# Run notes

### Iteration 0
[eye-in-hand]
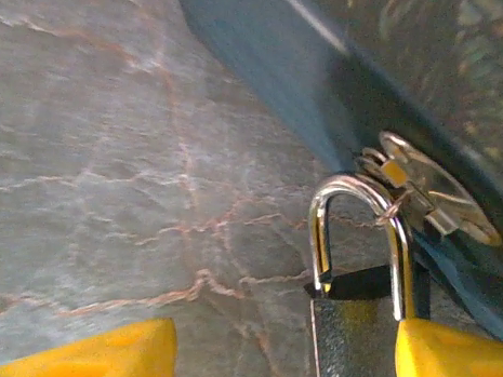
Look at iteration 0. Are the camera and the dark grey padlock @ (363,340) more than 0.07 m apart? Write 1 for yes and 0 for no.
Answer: 1
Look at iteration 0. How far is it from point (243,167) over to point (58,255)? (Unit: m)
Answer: 0.058 m.

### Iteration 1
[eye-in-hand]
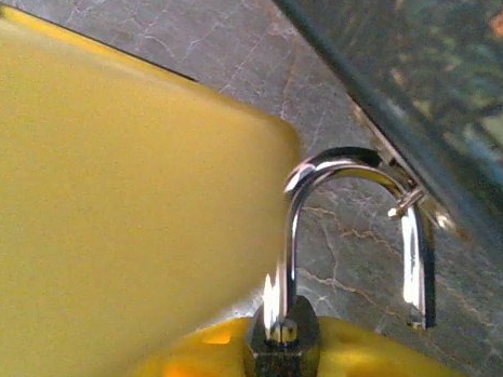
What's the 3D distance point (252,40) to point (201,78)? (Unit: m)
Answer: 0.022 m.
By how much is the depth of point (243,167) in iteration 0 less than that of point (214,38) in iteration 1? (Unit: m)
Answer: 0.021 m.
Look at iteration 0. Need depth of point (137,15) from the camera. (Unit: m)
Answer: 0.132 m.
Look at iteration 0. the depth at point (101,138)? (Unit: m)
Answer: 0.128 m.
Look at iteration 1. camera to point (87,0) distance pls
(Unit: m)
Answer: 0.182 m.
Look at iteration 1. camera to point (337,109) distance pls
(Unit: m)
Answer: 0.120 m.
